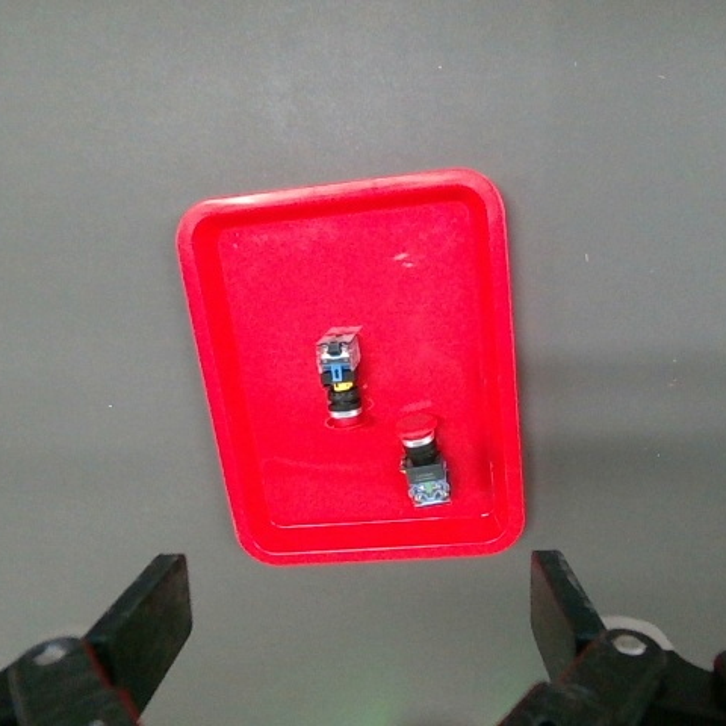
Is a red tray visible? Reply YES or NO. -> YES.
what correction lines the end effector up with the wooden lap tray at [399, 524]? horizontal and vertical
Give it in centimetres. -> I can't spot any wooden lap tray.
